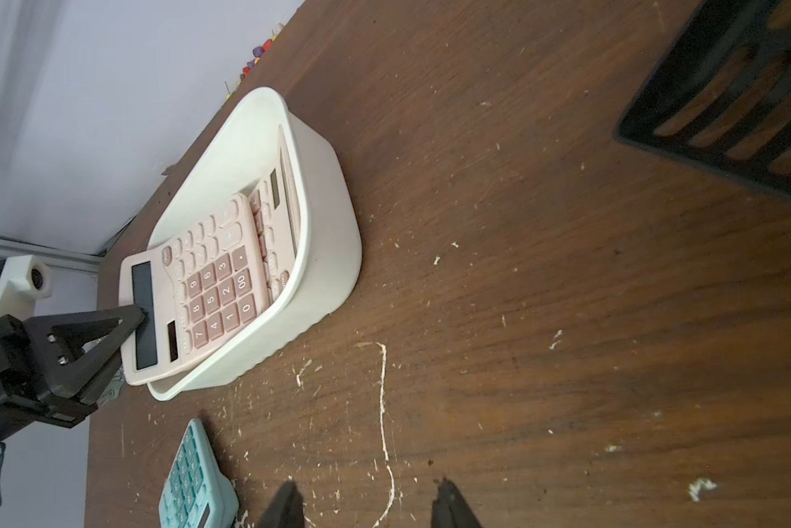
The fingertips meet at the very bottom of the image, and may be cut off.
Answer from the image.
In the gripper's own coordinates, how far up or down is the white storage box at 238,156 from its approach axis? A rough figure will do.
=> up: 5 centimeters
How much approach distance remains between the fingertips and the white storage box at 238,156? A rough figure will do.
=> 25 centimeters
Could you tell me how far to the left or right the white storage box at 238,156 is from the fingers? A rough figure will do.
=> left: 11 centimeters
